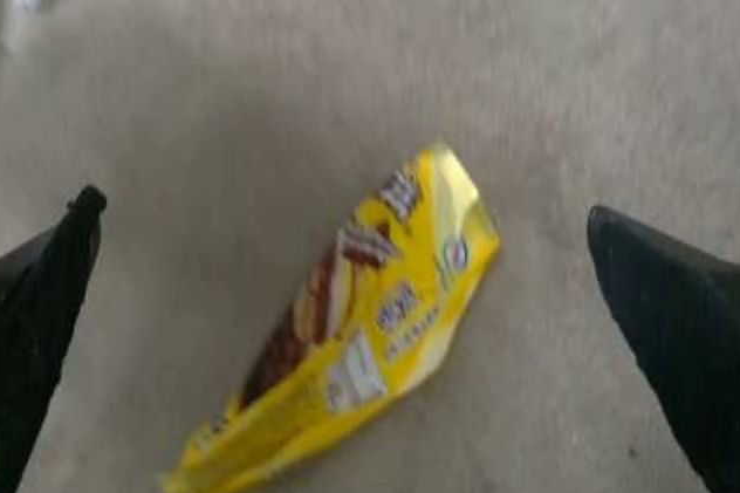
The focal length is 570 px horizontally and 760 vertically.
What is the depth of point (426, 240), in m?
0.28
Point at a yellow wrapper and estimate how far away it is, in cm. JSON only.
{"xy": [350, 329], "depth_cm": 27.3}
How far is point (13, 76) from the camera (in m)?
0.39
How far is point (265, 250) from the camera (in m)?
0.31
